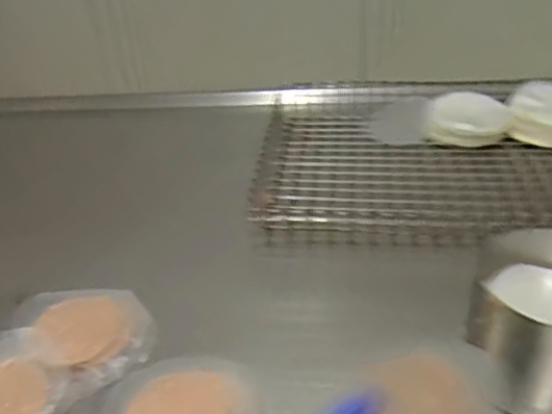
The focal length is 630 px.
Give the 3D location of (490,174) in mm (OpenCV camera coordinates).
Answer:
(301, -46, 875)

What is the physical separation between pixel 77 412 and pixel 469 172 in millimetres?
599

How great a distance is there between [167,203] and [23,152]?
29.5 centimetres

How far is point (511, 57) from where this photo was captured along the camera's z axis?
2.26 metres

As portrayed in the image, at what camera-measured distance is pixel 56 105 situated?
3.963ft

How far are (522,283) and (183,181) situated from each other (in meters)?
0.84

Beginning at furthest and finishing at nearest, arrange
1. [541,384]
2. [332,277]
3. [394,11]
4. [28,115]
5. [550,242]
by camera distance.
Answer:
[394,11] > [28,115] > [332,277] > [550,242] > [541,384]

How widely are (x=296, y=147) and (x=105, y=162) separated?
48.9 centimetres

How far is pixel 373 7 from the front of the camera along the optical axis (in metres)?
2.14

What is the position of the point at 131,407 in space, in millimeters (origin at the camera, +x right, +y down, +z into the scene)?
(-123, 171, 536)

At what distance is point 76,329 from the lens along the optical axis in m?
0.60

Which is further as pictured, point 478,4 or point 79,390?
point 478,4

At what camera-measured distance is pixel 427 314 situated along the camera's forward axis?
0.61m

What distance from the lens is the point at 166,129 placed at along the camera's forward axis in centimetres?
125.5

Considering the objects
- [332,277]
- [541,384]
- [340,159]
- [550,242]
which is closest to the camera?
[541,384]

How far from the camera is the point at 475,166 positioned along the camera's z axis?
89.5 centimetres

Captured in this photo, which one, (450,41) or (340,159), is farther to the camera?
(450,41)

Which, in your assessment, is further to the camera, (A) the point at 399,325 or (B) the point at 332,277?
(B) the point at 332,277

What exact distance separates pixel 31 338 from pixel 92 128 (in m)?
0.70

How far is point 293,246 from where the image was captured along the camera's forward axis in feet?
2.53

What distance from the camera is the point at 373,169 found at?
92.2cm

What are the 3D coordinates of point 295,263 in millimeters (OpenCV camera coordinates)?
(24, 68, 749)

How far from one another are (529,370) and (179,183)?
90.0 centimetres
